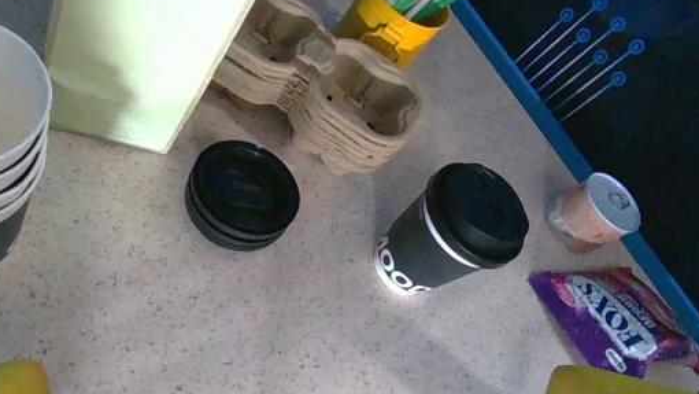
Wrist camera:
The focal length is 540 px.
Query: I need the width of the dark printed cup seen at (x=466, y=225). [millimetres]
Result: 79
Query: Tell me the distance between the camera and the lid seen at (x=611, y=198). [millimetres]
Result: 595
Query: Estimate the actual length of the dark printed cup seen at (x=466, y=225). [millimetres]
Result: 124
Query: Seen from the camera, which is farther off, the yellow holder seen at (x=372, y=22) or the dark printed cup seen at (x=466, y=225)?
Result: yellow holder
